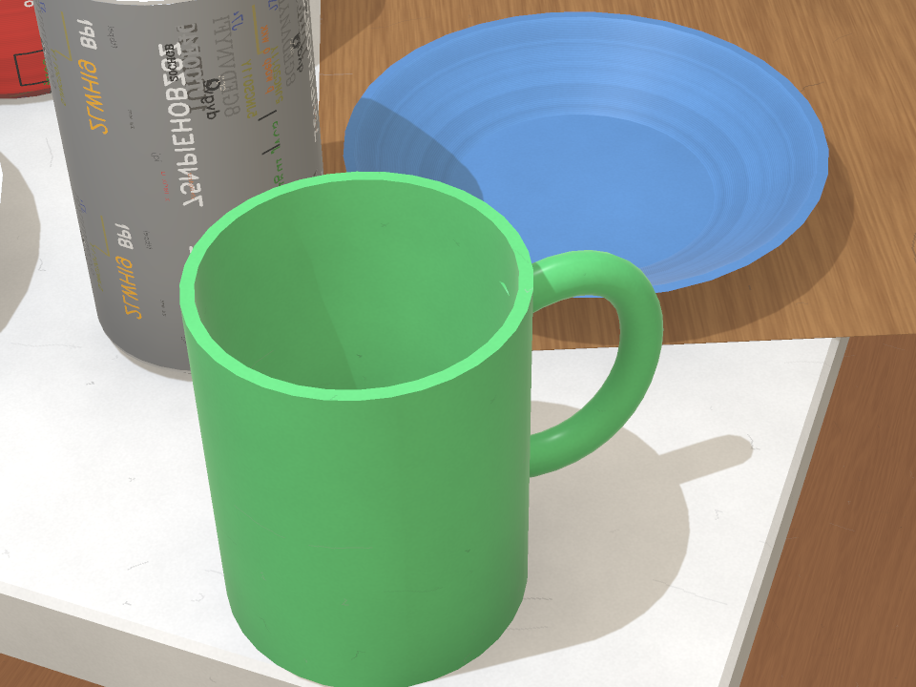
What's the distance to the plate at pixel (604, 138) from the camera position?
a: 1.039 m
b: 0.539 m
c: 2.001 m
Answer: b: 0.539 m
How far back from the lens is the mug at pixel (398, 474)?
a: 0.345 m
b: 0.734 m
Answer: a: 0.345 m
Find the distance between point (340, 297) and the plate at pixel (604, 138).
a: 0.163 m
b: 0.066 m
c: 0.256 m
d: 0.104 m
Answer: a: 0.163 m
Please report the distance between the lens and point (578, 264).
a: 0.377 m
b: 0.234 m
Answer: a: 0.377 m
